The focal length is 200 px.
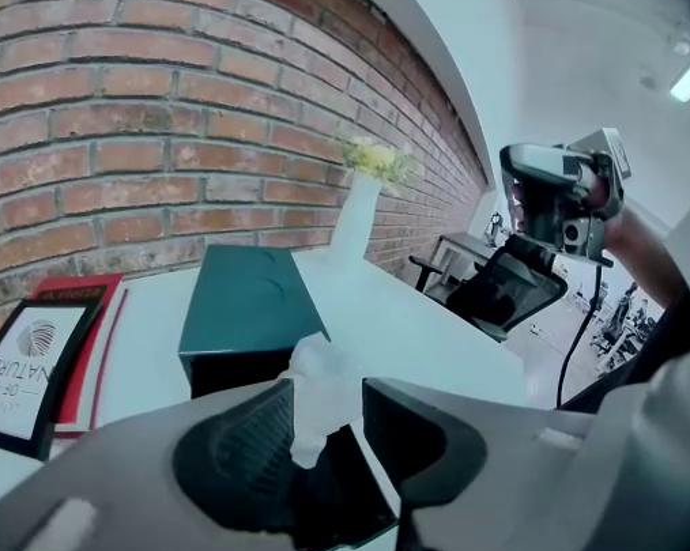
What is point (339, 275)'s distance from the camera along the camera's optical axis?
504mm

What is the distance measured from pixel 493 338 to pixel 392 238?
0.612 meters

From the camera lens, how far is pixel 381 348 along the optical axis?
323mm

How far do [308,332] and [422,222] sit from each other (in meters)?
1.141

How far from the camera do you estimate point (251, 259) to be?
0.316 metres

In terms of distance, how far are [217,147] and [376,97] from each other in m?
0.465

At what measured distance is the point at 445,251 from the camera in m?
1.680

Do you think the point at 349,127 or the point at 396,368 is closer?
the point at 396,368

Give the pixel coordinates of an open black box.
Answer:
(343, 505)

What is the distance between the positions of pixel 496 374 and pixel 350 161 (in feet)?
1.738

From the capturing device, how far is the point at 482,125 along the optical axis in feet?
2.692

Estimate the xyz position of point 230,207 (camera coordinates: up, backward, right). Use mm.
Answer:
(139, -366, -227)

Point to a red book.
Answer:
(80, 368)

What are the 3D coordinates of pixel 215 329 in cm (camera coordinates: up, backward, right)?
(-5.4, -17.6, -12.7)

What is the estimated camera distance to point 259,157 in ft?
1.172

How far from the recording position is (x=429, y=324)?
422 mm

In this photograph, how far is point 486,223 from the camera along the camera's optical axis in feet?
8.060

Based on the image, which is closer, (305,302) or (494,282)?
(305,302)
